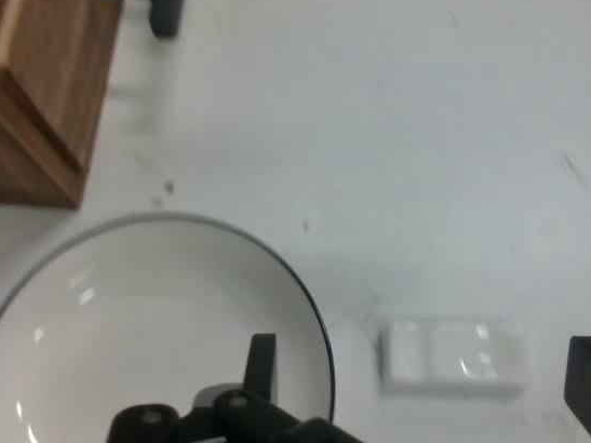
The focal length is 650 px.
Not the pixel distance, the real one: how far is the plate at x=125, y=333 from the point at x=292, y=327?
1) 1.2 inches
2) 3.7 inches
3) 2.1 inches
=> 2
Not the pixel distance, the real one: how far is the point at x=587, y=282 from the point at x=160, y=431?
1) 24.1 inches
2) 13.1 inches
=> 2
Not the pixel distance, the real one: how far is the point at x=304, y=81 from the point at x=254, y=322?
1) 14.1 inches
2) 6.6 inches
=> 2
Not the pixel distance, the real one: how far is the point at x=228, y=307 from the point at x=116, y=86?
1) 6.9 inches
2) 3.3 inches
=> 1
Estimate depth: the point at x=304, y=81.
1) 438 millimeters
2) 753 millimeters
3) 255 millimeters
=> 1
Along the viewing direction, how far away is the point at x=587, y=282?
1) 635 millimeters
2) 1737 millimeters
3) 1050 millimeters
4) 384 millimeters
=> 4
